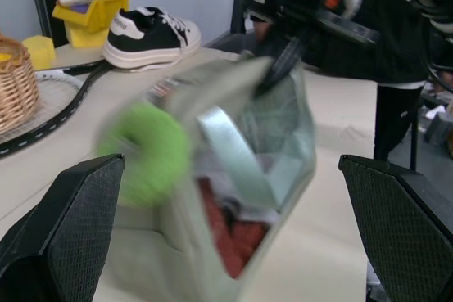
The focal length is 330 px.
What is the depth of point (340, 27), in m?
0.266
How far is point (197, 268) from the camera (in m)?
0.200
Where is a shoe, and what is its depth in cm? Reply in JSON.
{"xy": [147, 31], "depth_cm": 67.2}
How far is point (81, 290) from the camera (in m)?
0.069
